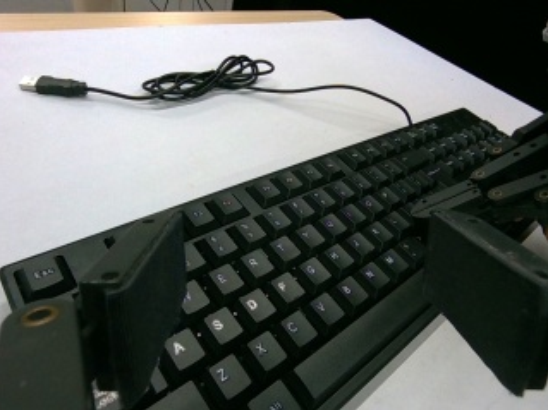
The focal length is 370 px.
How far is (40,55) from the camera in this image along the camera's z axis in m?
0.32

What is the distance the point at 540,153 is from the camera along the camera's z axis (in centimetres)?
22.0

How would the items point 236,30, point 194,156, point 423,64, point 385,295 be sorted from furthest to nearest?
point 423,64
point 236,30
point 194,156
point 385,295

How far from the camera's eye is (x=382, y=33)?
60.0 centimetres

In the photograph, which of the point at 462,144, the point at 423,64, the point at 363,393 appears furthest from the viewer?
the point at 423,64

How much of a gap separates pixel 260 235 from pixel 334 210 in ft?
0.19

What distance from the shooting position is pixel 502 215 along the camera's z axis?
21.3cm

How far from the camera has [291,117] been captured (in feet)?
1.12

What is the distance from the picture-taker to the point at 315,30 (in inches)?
21.06

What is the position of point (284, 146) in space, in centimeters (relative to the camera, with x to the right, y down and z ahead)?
(0.8, -4.8, 30.5)

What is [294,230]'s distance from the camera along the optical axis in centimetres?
21.4

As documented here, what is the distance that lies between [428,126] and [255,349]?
272mm

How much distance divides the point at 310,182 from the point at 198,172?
7.8 centimetres

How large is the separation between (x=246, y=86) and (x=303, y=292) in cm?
23.3

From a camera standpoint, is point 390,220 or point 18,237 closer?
point 18,237

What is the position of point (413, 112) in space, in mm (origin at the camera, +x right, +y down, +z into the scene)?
(153, -102, 408)

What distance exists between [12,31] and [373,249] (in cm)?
37.1

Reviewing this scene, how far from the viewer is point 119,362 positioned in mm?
68

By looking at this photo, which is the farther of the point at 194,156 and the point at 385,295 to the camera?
the point at 194,156

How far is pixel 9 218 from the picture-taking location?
0.20 metres

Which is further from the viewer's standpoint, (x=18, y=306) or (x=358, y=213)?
(x=358, y=213)

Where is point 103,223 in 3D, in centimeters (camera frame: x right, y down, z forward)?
(-9.6, 1.1, 21.0)

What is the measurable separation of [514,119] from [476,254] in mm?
488
